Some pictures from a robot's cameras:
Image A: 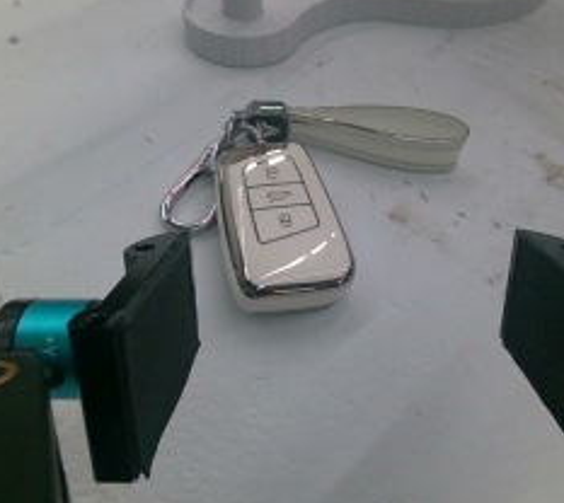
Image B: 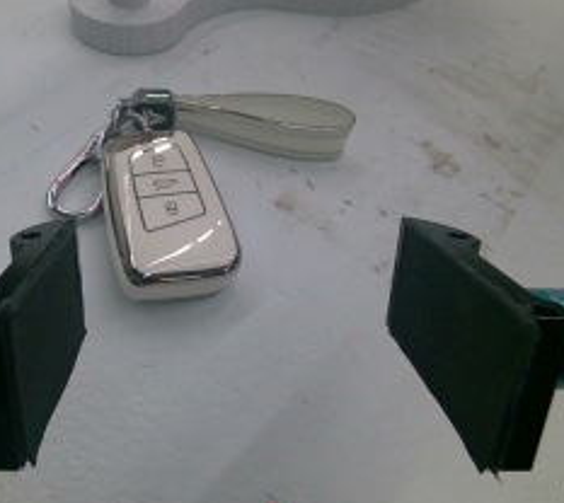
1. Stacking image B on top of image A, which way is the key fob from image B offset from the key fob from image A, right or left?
Left.
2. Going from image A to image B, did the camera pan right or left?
Right.
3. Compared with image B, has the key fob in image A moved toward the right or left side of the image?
Right.
